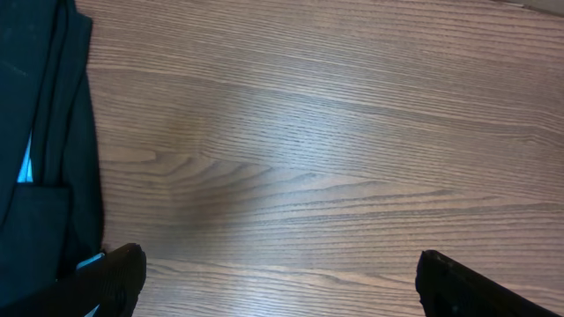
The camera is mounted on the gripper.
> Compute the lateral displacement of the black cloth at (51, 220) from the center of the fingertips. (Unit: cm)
Left by 22.9 centimetres
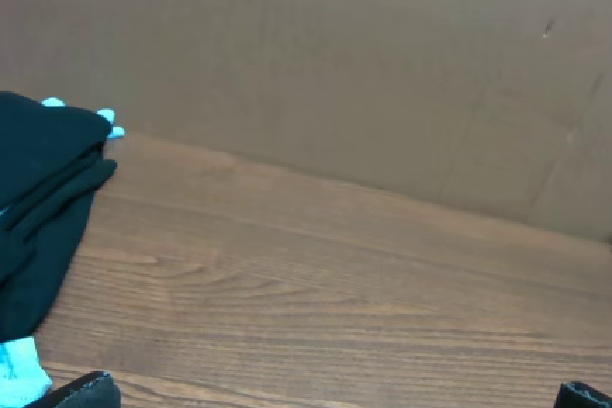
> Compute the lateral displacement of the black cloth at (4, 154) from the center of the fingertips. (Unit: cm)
Left by 30.0 centimetres
